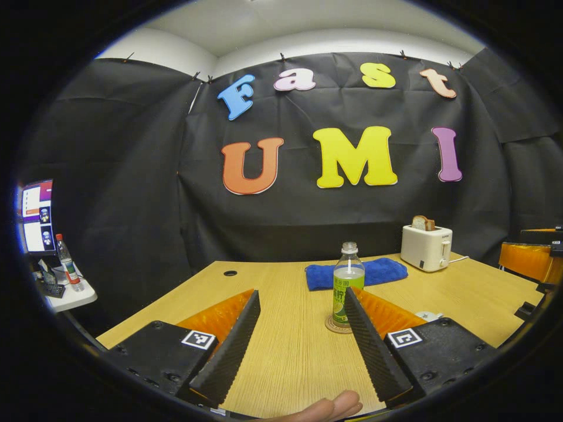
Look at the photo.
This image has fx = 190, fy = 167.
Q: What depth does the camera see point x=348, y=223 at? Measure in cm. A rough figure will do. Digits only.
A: 67
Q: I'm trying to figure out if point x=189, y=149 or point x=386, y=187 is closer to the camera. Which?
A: point x=386, y=187
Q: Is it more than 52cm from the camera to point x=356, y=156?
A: Yes
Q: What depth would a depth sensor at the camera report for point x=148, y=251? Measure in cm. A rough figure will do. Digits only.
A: 63
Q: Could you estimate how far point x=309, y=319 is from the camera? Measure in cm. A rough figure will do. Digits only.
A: 33
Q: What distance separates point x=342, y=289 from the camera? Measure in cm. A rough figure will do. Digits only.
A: 28
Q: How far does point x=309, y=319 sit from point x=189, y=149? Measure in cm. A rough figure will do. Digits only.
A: 94
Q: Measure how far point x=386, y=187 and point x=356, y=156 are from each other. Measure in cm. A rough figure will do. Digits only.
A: 18
